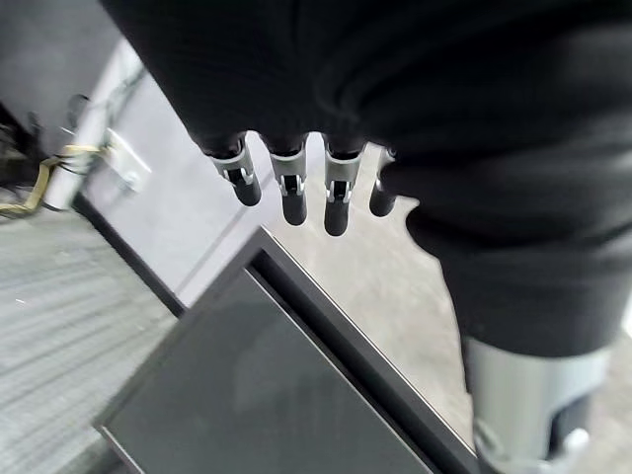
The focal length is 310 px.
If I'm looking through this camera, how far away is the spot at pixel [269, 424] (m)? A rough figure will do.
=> 0.33
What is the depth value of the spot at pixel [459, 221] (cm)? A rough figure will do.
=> 7
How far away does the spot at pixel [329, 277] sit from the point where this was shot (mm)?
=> 290
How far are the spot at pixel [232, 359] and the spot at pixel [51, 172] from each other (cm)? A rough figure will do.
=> 77
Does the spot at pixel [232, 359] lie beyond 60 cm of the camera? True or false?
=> false
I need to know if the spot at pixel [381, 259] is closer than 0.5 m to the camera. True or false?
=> true
